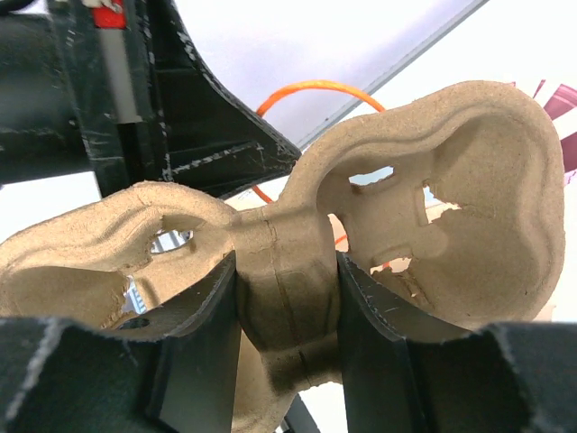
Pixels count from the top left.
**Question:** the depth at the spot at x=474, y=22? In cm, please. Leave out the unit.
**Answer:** 53.5

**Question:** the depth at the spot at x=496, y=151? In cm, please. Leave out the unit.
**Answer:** 12.2

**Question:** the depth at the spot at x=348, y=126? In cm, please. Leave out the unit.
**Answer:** 10.4

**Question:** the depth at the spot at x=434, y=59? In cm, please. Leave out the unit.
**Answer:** 53.8

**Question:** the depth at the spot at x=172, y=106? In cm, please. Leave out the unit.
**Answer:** 13.9

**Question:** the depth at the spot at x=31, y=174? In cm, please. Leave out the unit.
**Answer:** 12.2

